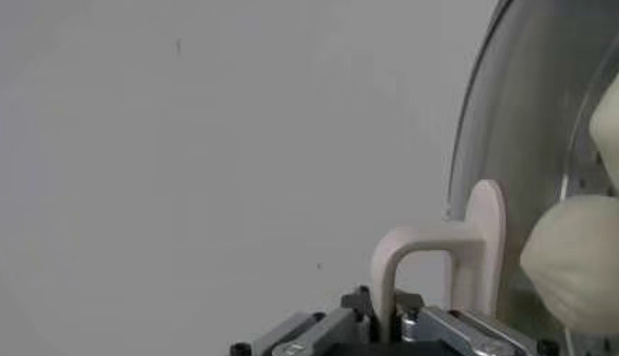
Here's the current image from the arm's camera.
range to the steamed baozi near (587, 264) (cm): 21.8
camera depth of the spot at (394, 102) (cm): 46.9
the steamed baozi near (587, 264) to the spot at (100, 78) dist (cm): 46.0
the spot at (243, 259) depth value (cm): 49.2
